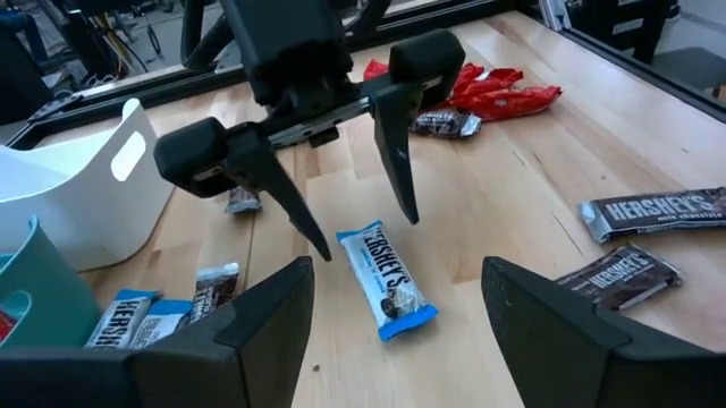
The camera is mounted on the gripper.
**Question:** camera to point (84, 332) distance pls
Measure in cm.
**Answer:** 22.9 centimeters.

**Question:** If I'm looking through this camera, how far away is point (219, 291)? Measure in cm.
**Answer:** 23.7 centimeters.

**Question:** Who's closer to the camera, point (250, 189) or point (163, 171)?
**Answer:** Point (163, 171).

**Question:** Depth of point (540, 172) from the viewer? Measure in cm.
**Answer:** 27.0 centimeters.

